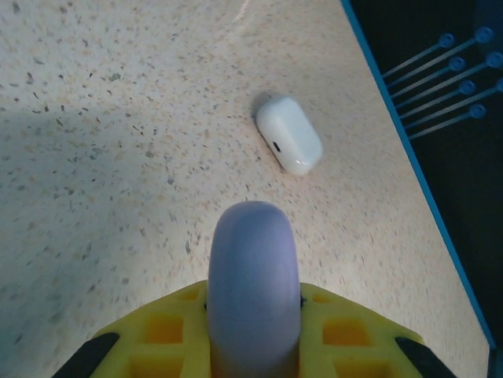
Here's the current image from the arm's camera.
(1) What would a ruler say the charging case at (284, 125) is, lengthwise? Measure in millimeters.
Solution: The overall length of the charging case at (284, 125) works out to 56 mm.
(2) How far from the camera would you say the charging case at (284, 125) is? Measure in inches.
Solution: From where the picture was taken, the charging case at (284, 125) is about 8.5 in away.
